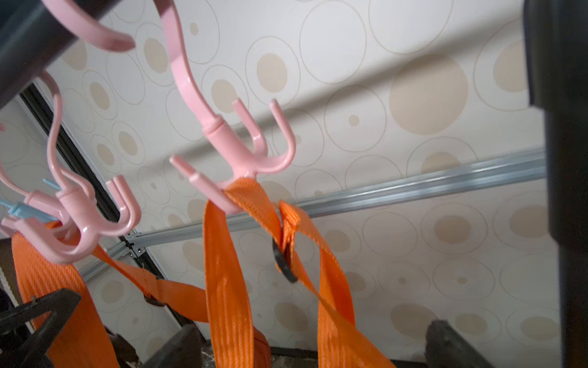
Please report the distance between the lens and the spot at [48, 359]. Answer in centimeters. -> That's 22.6cm.
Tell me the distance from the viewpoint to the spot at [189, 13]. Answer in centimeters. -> The depth is 46.3cm.
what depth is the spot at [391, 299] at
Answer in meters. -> It's roughly 0.564m from the lens.
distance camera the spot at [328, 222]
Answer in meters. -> It's roughly 0.540m from the lens.
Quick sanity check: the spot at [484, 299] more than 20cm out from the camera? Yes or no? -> yes
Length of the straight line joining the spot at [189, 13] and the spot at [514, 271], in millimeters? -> Roughly 695mm.
